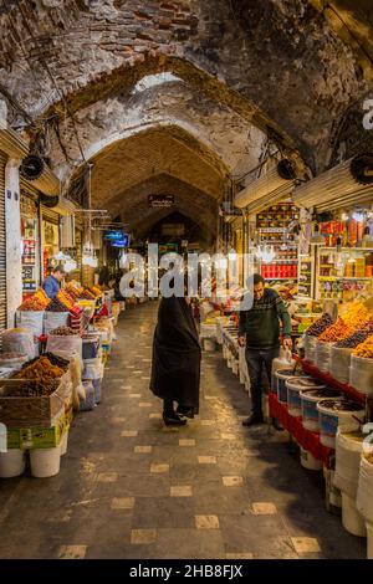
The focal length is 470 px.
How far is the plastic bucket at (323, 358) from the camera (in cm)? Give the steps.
Endpoints: (324, 341), (321, 370)
Actual size ≈ 30.5 cm
Size in the image = sqrt((324 - 321)^2 + (370 - 341)^2) = 29 px
Depth = focal length * actual size / size in the image = 470 * 30.5 / 29 = 494.3 cm
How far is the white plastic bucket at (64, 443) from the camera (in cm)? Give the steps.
Endpoints: (65, 427), (63, 455)
Actual size ≈ 31.0 cm
Size in the image = sqrt((65 - 63)^2 + (455 - 427)^2) = 28 px
Depth = focal length * actual size / size in the image = 470 * 31.0 / 28 = 520.4 cm
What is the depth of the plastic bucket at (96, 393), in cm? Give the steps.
Endpoints: (96, 379), (98, 404)
Actual size ≈ 38.8 cm
Size in the image = sqrt((98 - 96)^2 + (404 - 379)^2) = 25 px
Depth = focal length * actual size / size in the image = 470 * 38.8 / 25 = 729.4 cm
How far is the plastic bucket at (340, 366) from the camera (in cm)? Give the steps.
Endpoints: (342, 347), (340, 381)
Actual size ≈ 33.0 cm
Size in the image = sqrt((342 - 340)^2 + (381 - 347)^2) = 34 px
Depth = focal length * actual size / size in the image = 470 * 33.0 / 34 = 456.2 cm
